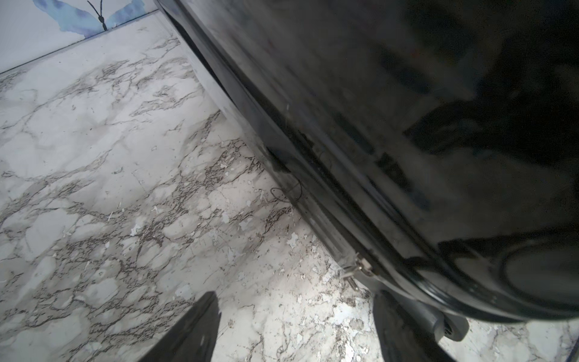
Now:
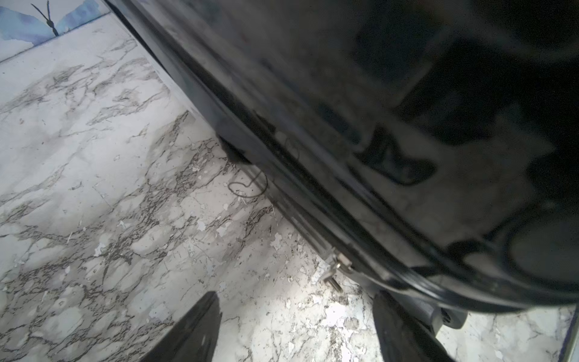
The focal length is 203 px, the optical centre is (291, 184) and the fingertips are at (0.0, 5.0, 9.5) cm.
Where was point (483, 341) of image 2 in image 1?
[481, 357]
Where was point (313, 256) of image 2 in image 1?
[326, 257]
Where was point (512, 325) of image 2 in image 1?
[512, 346]
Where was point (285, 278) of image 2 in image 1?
[298, 275]
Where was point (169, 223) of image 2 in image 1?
[197, 212]
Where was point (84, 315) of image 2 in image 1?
[120, 286]
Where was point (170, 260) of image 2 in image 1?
[196, 246]
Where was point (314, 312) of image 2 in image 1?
[322, 310]
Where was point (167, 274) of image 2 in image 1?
[193, 259]
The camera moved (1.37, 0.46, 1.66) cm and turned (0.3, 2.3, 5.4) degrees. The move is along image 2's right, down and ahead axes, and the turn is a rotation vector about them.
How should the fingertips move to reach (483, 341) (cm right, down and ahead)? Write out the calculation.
Match in image 1: (481, 357)
Lens distortion: small
Corrected for the turn = (481, 357) rotated by (-0.3, -2.3, -5.4) degrees = (482, 335)
Parallax in y = 335 - 341 = -6 px, too small to triangulate
Depth by eye: about 19.7 cm
Right of the camera: about 18.7 cm
Down from the camera: about 14.4 cm
Offset = (right, down, depth) - fingertips = (18.7, 14.4, 19.7) - (0.0, 5.0, 9.5) = (18.7, 9.4, 10.2) cm
Between the fingers? no
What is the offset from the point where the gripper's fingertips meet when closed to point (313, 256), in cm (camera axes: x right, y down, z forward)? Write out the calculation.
Match in image 1: (326, 257)
Lens distortion: small, but non-square pixels can throw off triangulation
Depth by eye: about 21.2 cm
Right of the camera: about 2.3 cm
Down from the camera: about 7.0 cm
Offset = (right, down, depth) - fingertips = (2.3, 7.0, 21.2) - (0.0, 5.0, 9.5) = (2.3, 2.0, 11.7) cm
Between the fingers? no
